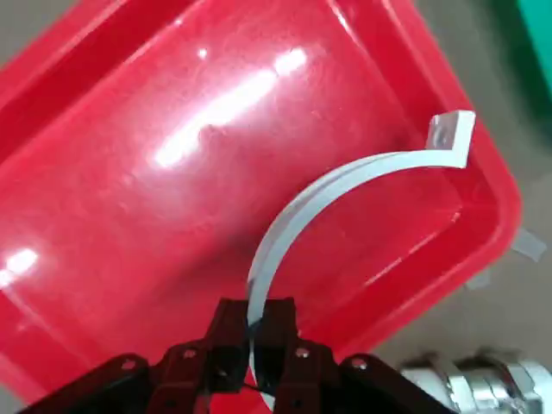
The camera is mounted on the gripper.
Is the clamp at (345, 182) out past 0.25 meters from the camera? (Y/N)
N
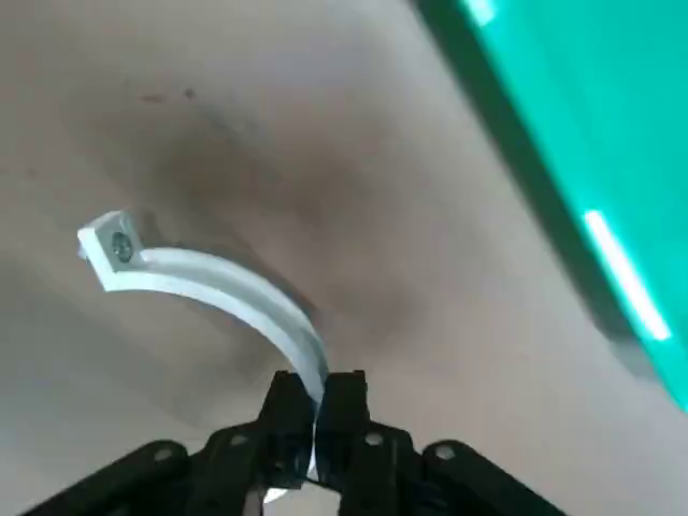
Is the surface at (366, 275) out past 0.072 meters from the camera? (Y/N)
Y
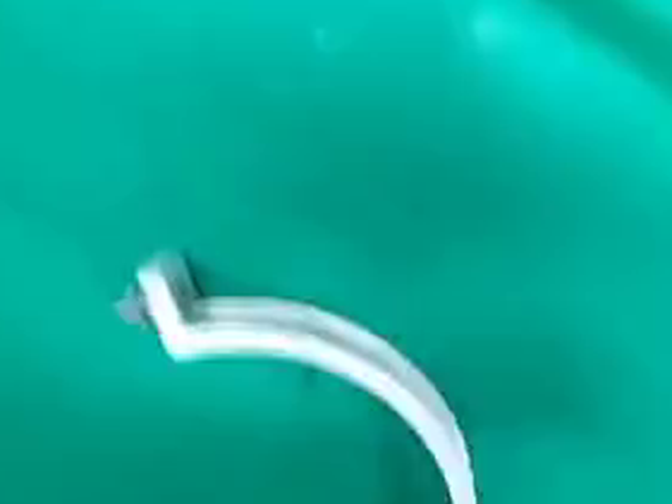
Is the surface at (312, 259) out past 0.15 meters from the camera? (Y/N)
Y
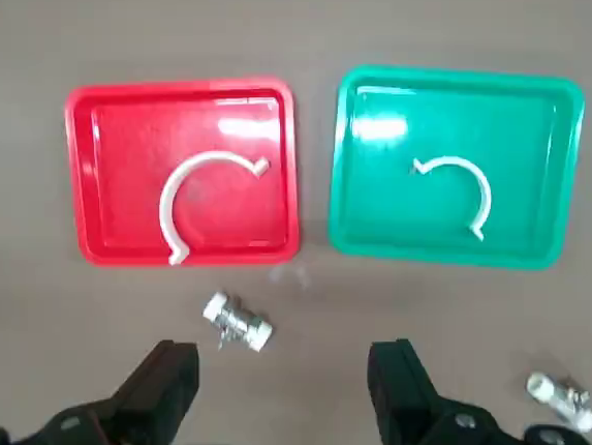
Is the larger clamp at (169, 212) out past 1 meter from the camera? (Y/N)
N
